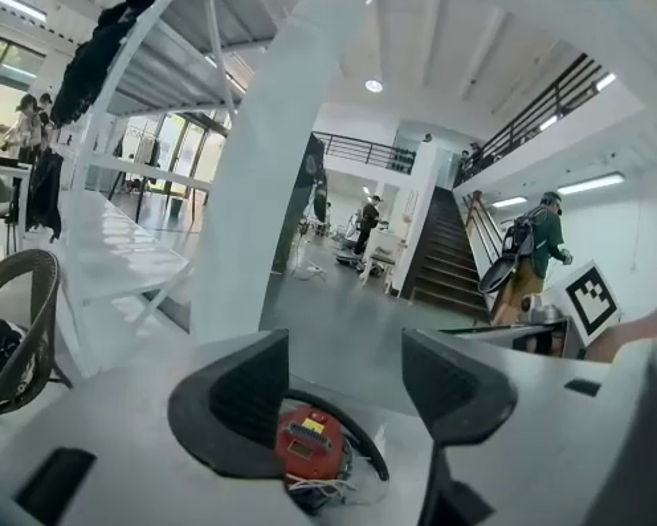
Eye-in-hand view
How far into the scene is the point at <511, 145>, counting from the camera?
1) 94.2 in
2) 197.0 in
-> 1
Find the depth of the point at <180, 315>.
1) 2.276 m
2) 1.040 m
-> 2
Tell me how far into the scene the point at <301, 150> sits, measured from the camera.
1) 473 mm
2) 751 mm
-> 2
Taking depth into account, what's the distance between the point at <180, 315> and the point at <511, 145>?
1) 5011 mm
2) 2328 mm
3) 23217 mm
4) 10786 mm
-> 1
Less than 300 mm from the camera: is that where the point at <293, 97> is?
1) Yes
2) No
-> 2
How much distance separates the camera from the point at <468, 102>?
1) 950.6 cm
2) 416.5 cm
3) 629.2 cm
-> 2
